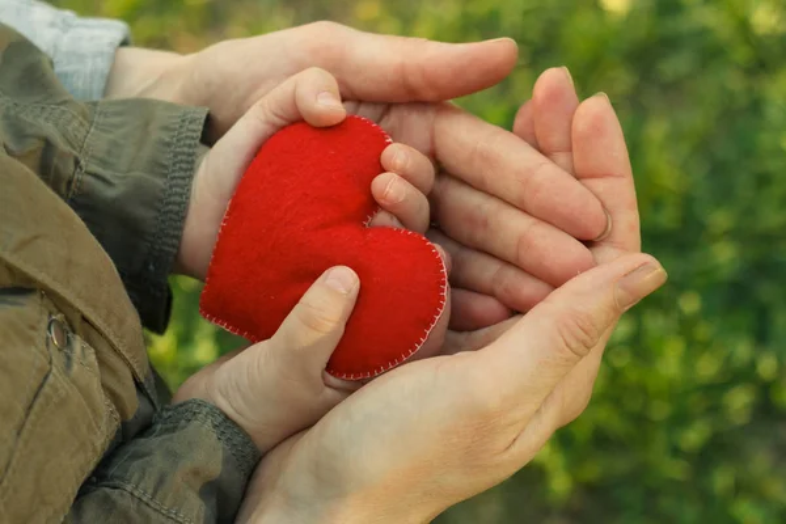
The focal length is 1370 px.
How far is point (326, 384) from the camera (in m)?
0.455
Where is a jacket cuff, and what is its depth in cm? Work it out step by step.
Position in the image: (139, 194)
Opposite edges: (136, 102), (144, 325)
Size in pixels = √((144 − 136)² + (325 − 102)²) = 223 px
True size ≈ 7.9 cm
Depth = focal length × true size ÷ size in pixels = 1370 × 7.9 ÷ 223 = 48.5 cm
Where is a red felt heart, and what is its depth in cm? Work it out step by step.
Position in the image: (316, 237)
Opposite edges: (256, 159), (408, 358)
Size in pixels = √((408 − 256)² + (358 − 159)²) = 250 px
True size ≈ 8.2 cm
Depth = focal length × true size ÷ size in pixels = 1370 × 8.2 ÷ 250 = 44.9 cm
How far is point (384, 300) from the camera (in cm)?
43.6
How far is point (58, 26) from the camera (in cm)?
53.7
